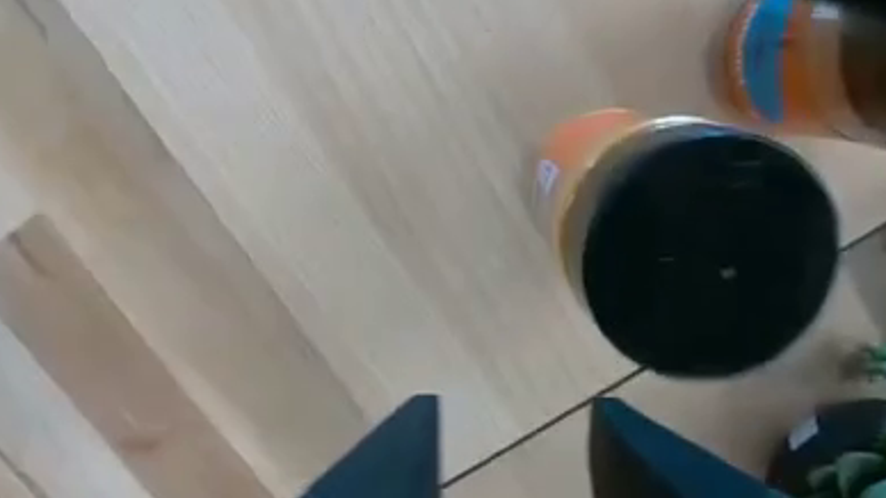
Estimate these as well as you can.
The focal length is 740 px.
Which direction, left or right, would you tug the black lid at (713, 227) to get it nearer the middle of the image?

left

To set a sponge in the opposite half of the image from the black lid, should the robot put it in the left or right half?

left

